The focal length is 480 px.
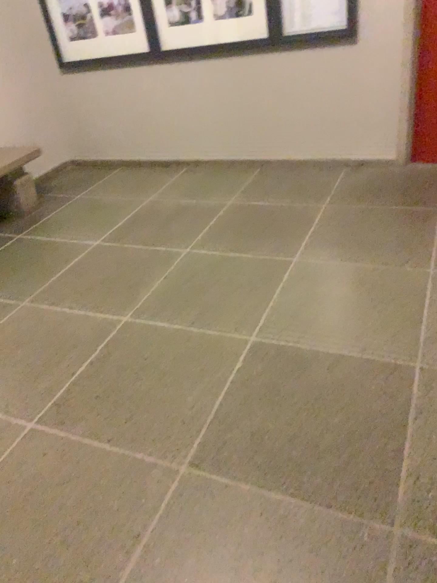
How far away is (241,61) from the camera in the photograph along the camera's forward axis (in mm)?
3514

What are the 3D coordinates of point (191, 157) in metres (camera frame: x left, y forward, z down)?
(0.22, 4.12, -1.09)

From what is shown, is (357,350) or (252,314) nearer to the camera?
(357,350)

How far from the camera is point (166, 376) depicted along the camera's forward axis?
2020 mm

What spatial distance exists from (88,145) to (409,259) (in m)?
3.15

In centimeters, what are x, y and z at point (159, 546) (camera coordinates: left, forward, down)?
(17, 141, 76)

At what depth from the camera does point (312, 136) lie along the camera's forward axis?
362 centimetres

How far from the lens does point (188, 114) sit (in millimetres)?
3916

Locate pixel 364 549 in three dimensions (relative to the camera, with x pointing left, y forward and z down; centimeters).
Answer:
(-40, 132, 72)

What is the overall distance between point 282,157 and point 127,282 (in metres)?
1.80

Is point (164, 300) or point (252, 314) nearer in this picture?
point (252, 314)

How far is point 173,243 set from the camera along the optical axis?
3.01m

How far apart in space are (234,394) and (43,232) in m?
2.25

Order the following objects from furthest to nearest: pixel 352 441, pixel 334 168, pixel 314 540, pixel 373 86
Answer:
pixel 334 168 → pixel 373 86 → pixel 352 441 → pixel 314 540

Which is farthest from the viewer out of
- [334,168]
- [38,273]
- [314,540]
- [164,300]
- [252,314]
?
[334,168]

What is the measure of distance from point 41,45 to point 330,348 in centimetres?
374

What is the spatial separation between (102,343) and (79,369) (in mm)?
178

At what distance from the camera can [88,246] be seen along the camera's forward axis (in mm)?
3172

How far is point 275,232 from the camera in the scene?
2945 mm

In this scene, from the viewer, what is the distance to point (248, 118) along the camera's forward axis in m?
3.74

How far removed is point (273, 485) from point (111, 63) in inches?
141

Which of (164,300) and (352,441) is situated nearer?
(352,441)

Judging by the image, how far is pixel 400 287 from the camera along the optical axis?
7.50 ft
